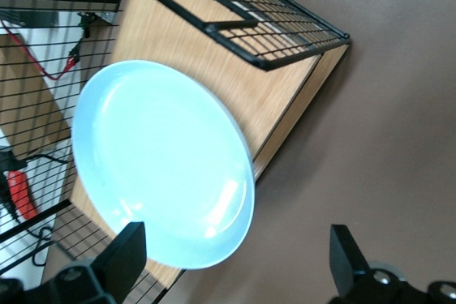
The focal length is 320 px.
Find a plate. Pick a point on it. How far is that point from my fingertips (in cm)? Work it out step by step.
Where the fingertips would meet: at (241, 231), depth ≈ 16.4 cm
Plate: at (163, 156), depth ≈ 27.9 cm
Ahead = object depth - fingertip depth = 27.9 - 16.4 = 11.5 cm
Right of the fingertips ≈ -7.7 cm
Down from the fingertips ≈ -2.4 cm
Total distance = √(ahead² + right² + down²) = √(11.5² + (-7.7)² + (-2.4)²) = 14.0 cm
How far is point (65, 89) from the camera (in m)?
0.54
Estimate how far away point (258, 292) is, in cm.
50.0
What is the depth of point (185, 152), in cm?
26.8
